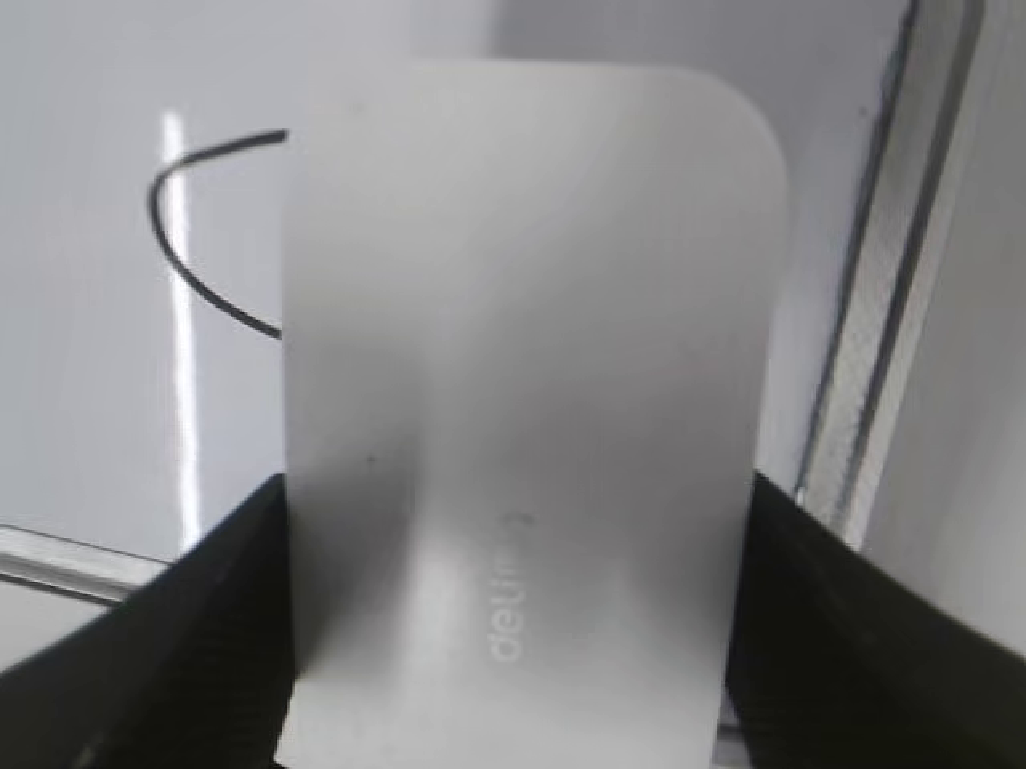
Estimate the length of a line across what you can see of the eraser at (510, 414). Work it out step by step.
Actual size ~ 6.0 cm
Edge pixels: (286, 414), (757, 414)
Size in pixels = 757 - 286 = 471 px
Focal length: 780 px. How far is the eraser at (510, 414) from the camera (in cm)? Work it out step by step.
Distance from the camera = focal length * actual size / size in pixels = 780 * 6.0 / 471 = 9.9 cm
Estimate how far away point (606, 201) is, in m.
0.092
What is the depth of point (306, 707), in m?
0.108
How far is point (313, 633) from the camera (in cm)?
10.7
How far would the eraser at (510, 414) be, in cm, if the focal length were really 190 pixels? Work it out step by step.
Distance from the camera = focal length * actual size / size in pixels = 190 * 6.0 / 471 = 2.4 cm
